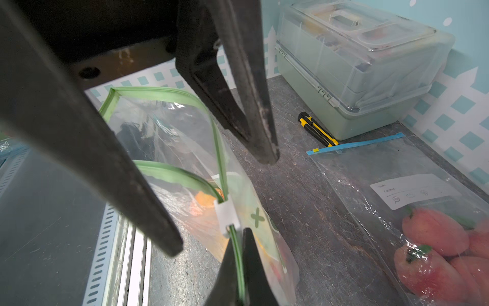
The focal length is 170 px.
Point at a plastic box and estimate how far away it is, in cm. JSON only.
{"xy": [360, 55], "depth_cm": 34.0}
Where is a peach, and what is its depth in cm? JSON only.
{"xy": [428, 227], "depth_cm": 28.8}
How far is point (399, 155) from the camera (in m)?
0.430
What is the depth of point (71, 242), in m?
0.399
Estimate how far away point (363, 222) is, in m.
0.353
